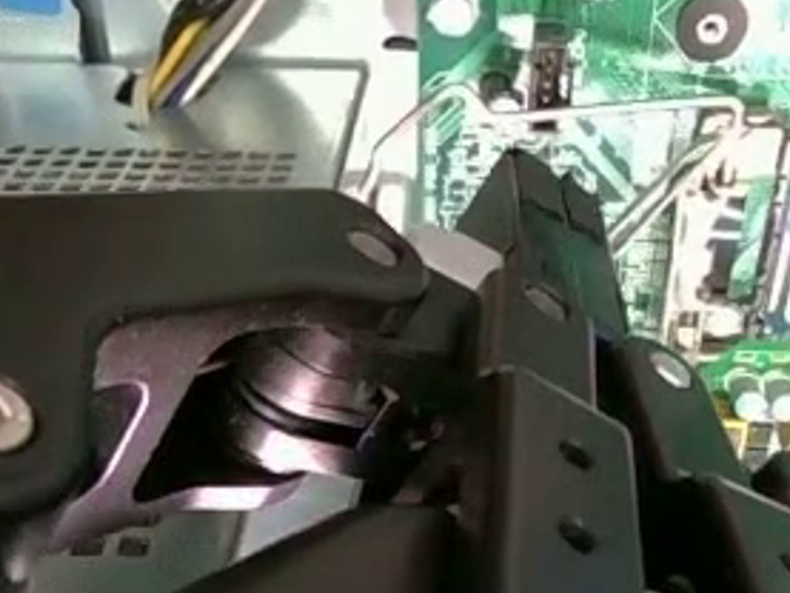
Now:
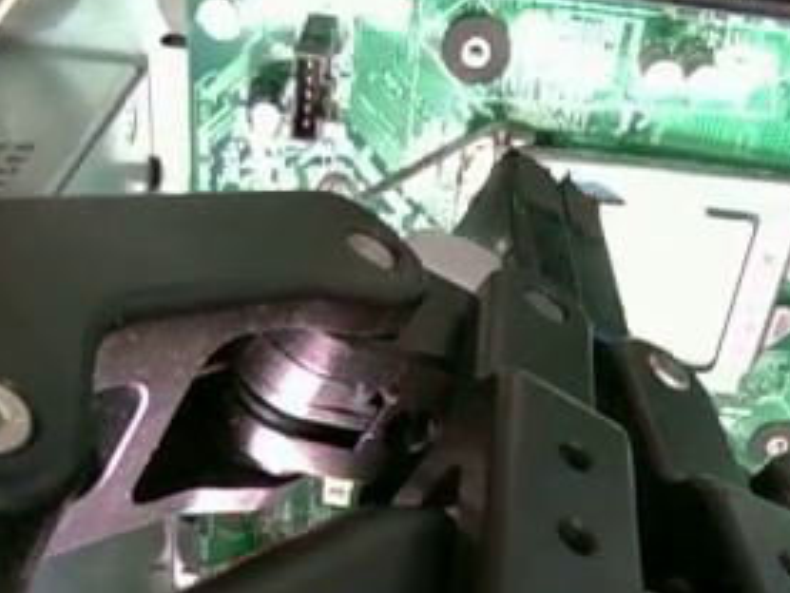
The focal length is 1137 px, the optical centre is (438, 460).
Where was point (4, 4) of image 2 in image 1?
[246, 18]
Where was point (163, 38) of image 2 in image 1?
[387, 41]
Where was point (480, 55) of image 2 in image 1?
[716, 31]
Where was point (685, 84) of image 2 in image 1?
out of view
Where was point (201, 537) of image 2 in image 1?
hidden
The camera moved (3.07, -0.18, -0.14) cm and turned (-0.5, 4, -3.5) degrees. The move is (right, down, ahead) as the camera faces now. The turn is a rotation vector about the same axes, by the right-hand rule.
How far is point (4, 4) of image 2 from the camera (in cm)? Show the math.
Same point in image 1: (246, 18)
Lens distortion: small
Corrected for the turn = (246, 18) rotated by (0.5, -4, 3.5) degrees = (191, -13)
Disparity in x = 191 - 4 = 187 px
Pixels from centre = 191 - 438 = -247 px
Depth = (focal length * move right - pixels from centre * move ahead) / disparity = (1137 * 3.07 - (-247) * (-0.14)) / 187 = (3490.59 - 34.58) / 187 = 3456.01 / 187 = 18.5 cm
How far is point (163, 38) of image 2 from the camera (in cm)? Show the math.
Same point in image 1: (387, 41)
Lens distortion: small
Corrected for the turn = (387, 41) rotated by (0.5, -4, 3.5) degrees = (333, 23)
Disparity in x = 333 - 163 = 170 px
Pixels from centre = 333 - 438 = -105 px
Depth = (focal length * move right - pixels from centre * move ahead) / disparity = (1137 * 3.07 - (-105) * (-0.14)) / 170 = (3490.59 - 14.7) / 170 = 3475.89 / 170 = 20.4 cm
